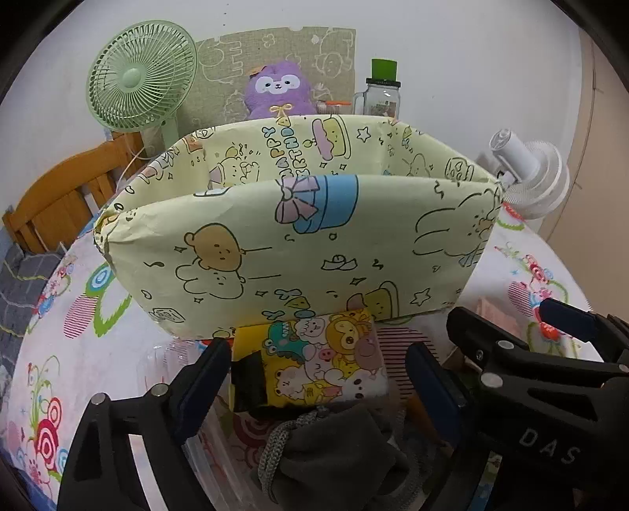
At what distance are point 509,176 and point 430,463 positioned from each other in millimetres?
756

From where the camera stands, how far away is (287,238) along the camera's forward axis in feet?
0.28

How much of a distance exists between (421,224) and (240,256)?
2.87 inches

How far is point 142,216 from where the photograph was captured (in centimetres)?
6.9

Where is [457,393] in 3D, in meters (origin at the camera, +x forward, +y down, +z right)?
(0.060, 0.037, 0.045)

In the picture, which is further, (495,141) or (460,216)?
(495,141)

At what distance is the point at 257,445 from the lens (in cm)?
10.1

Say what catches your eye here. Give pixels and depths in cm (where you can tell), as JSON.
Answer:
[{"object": "pale yellow cartoon-print box", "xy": [299, 251], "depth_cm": 9.2}, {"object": "grey drawstring pouch", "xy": [334, 451], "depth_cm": 6.9}, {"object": "green fan", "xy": [141, 83]}, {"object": "yellow cartoon-print tissue pack", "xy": [314, 359], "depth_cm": 10.7}, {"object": "wooden chair", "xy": [59, 200]}, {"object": "purple plush", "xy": [278, 90], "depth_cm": 36.7}]

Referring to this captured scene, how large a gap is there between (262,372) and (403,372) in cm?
8.0

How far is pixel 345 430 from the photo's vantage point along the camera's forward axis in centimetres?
7.4

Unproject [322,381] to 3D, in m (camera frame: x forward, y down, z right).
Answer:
(0.099, 0.047, 0.003)

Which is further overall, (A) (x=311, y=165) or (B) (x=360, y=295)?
(A) (x=311, y=165)

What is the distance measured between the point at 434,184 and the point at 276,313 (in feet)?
0.31

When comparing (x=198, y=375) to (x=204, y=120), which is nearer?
(x=198, y=375)

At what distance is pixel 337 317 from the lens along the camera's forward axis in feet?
0.40

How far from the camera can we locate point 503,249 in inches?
7.95

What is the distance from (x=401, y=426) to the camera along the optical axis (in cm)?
9.6

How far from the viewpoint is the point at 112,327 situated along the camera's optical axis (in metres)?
0.15
